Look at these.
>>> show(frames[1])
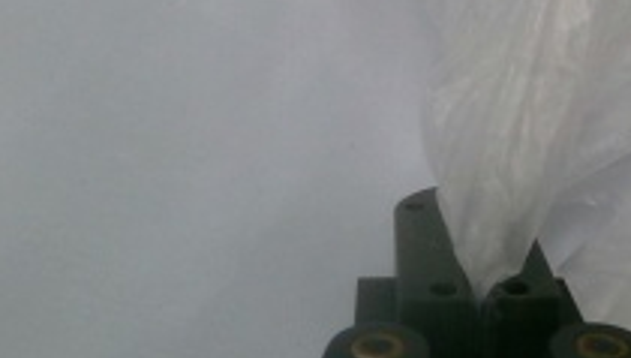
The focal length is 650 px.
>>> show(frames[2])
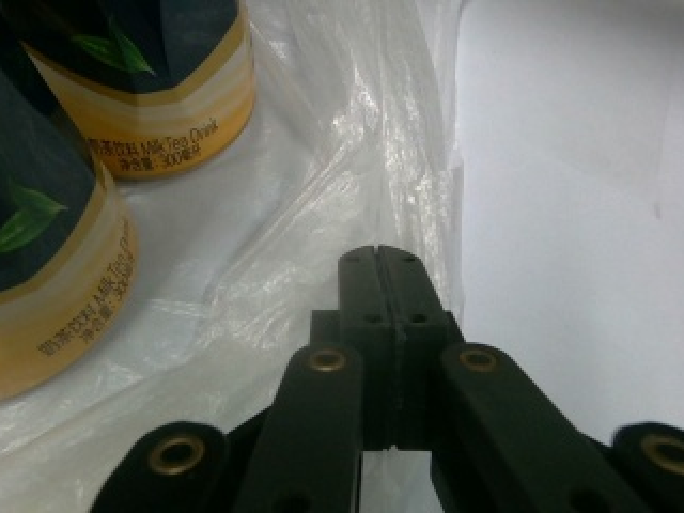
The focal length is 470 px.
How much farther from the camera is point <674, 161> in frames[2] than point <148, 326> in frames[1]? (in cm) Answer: 3.6 cm
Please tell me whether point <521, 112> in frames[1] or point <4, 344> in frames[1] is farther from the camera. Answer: point <4, 344> in frames[1]
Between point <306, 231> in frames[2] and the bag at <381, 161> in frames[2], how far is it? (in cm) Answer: 3.0 cm
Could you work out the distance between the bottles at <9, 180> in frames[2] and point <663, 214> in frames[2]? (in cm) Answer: 16.4 cm
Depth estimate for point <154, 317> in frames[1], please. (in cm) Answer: 11.7 cm
